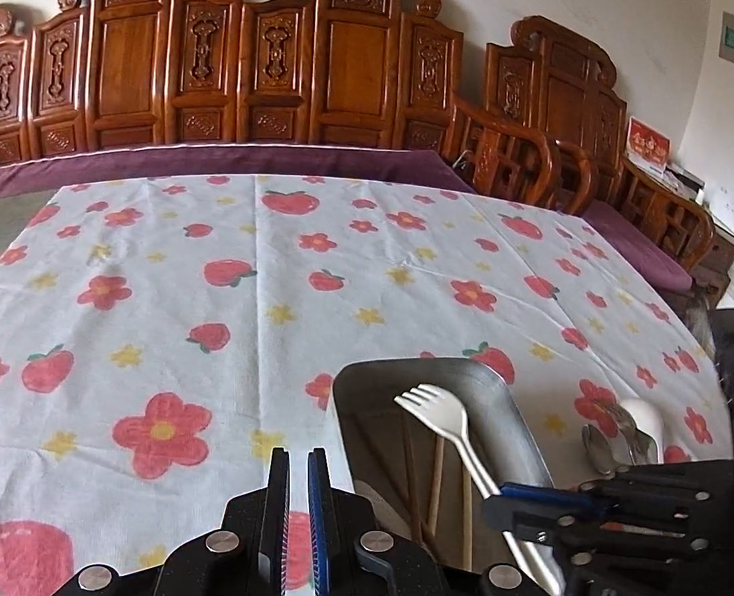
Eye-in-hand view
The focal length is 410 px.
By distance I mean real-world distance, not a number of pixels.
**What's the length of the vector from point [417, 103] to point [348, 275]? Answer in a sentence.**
I get 104 centimeters.

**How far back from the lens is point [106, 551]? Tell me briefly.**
About 17 centimeters from the camera.

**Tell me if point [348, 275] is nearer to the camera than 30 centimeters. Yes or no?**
No

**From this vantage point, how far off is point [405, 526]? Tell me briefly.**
Depth: 22 centimeters.

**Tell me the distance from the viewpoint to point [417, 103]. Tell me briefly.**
Depth: 124 centimeters.

